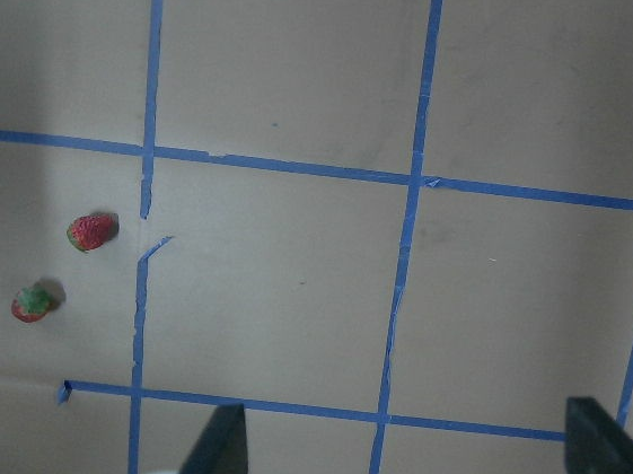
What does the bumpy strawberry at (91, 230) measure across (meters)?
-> 0.029 meters.
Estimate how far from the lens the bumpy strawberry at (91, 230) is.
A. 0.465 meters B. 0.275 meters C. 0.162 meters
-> A
